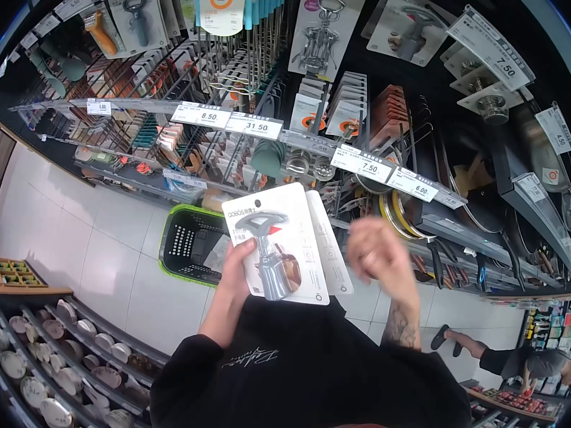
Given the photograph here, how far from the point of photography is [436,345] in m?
1.39

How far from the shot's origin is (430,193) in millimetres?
343

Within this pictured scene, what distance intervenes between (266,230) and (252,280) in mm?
105

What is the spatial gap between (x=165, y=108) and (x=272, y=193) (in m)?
0.28

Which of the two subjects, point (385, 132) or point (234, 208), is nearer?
point (234, 208)

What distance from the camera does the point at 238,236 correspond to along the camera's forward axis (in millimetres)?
334

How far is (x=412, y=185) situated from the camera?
13.48 inches

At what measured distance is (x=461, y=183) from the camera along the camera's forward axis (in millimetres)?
454

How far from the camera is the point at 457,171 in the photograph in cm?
45.5

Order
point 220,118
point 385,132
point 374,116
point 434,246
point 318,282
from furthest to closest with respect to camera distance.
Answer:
1. point 434,246
2. point 374,116
3. point 385,132
4. point 220,118
5. point 318,282

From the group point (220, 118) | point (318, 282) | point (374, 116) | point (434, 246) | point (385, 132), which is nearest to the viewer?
point (318, 282)

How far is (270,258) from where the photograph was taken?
0.29 meters

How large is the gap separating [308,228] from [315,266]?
0.05m

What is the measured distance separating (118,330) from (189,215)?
1.23 metres

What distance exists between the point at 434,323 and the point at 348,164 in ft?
6.87

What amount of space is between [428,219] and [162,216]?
146.6cm

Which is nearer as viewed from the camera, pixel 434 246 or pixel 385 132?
pixel 385 132

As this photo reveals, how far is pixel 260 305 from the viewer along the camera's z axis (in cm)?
43.9

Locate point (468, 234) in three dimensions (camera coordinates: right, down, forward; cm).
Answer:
(51.0, 5.4, 45.8)

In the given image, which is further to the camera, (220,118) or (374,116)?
(374,116)

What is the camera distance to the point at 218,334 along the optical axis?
1.192 feet

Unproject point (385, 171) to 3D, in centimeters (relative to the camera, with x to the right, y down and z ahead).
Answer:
(16.6, -7.2, 33.8)

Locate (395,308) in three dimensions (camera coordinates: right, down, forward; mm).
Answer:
(187, 161, 318)
